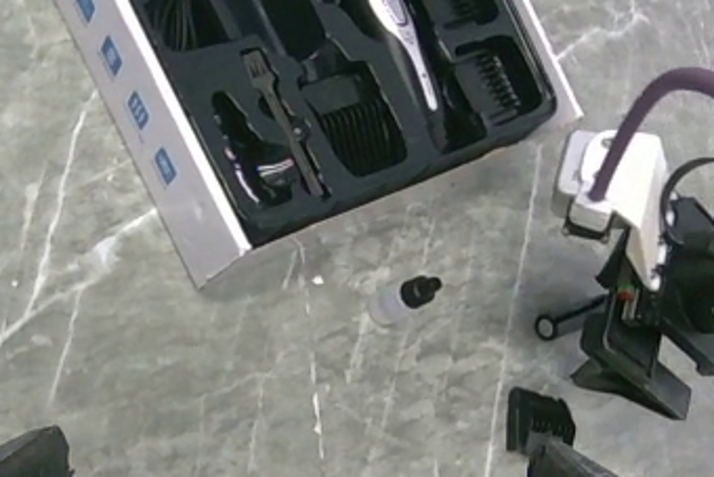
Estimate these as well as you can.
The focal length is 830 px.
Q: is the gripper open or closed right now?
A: Open, jaws wide apart
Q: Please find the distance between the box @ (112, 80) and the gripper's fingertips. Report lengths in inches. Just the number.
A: 12.5
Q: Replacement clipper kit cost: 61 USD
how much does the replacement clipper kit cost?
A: 61 USD
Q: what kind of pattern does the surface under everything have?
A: It's a grey marble-like pattern with white veins running through it.
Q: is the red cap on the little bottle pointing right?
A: The little bottle's cap is black, not red, and it does point to the right.
